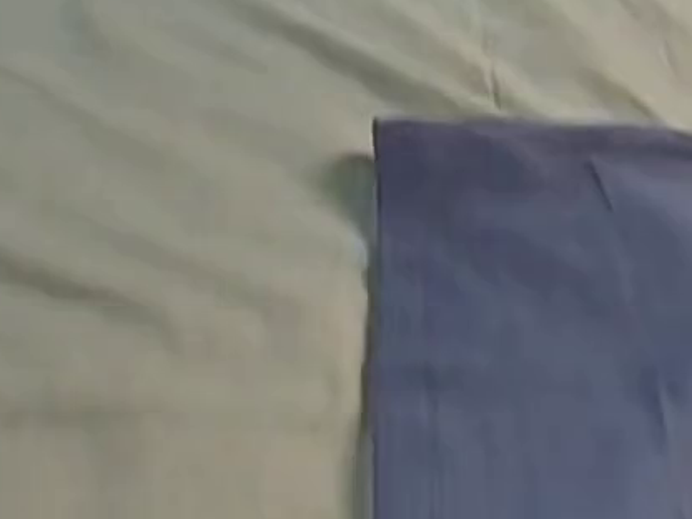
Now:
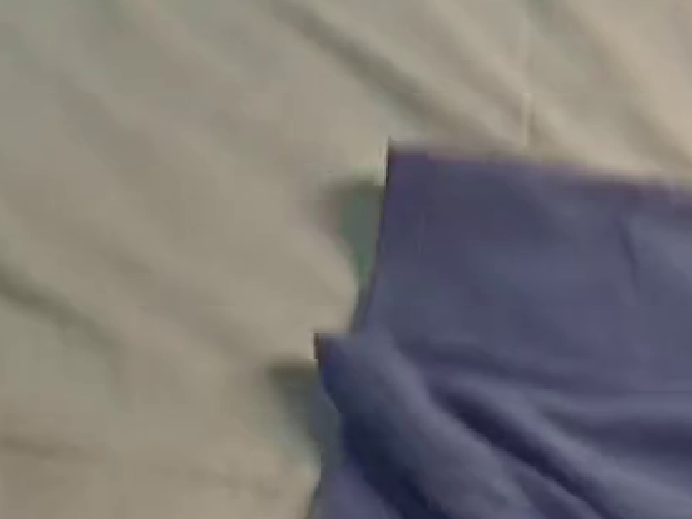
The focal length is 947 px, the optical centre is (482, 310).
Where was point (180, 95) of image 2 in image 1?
[173, 103]
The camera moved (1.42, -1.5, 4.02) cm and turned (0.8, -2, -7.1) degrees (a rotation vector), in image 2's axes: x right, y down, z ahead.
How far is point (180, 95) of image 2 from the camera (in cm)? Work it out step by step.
In image 1: (173, 103)
Lens distortion: too large to triangulate
Depth ≈ 40.2 cm
